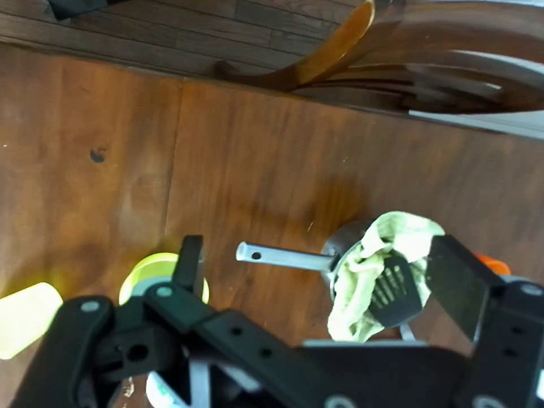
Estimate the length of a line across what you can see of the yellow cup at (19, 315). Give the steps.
Real size ≈ 7.1 cm
Opposite edges: (7, 295), (34, 340)
Size in pixels = √((34 - 7)² + (340 - 295)²) = 52 px
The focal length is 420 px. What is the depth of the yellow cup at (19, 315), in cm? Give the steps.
Distance from the camera = focal length × real size / size in pixels = 420 × 7.1 / 52 = 57.3 cm
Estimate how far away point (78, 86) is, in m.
0.504
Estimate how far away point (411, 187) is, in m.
0.657
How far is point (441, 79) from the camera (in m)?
0.626
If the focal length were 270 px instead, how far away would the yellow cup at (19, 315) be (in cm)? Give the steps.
Distance from the camera = focal length × real size / size in pixels = 270 × 7.1 / 52 = 36.9 cm
